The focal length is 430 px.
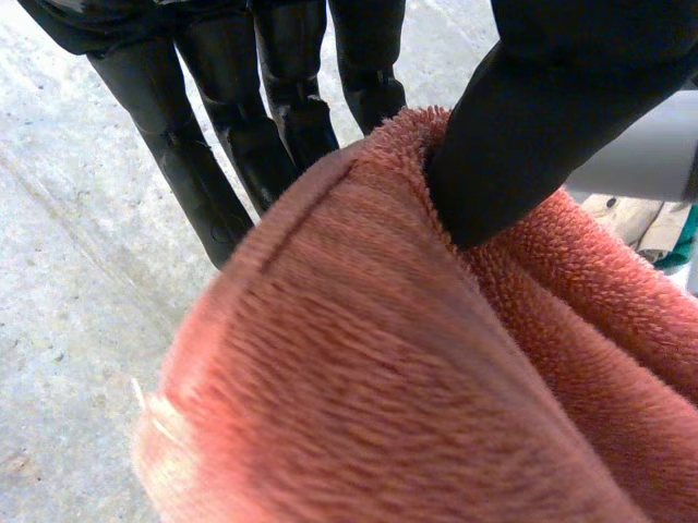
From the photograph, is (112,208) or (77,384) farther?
(112,208)

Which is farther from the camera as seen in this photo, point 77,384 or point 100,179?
point 100,179

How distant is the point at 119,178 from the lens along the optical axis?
735mm

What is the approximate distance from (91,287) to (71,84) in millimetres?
376

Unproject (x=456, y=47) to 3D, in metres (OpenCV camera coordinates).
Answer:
(0.305, -0.626, 1.220)

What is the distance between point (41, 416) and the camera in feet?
1.940

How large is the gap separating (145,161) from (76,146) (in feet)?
0.356

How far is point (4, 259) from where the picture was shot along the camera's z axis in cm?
63.1

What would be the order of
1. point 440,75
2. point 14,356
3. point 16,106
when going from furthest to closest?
point 440,75 > point 16,106 > point 14,356

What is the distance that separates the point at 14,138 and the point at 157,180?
0.220 metres

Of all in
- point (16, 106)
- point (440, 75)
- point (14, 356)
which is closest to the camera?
point (14, 356)

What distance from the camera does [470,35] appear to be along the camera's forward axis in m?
1.264

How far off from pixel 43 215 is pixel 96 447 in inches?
14.45

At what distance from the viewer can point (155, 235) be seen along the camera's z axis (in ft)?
2.395

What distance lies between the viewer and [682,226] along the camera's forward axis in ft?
1.782

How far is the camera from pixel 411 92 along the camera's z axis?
3.602 ft

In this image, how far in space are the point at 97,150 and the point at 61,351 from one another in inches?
13.52

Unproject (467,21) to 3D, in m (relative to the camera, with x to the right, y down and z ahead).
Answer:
(0.352, -0.734, 1.275)

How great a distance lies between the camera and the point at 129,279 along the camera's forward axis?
2.270 feet

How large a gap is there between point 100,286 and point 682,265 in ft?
2.759

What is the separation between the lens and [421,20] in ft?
3.921

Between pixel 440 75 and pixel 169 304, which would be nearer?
pixel 169 304

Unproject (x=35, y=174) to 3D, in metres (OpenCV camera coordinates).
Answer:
(-0.507, -0.146, 0.683)
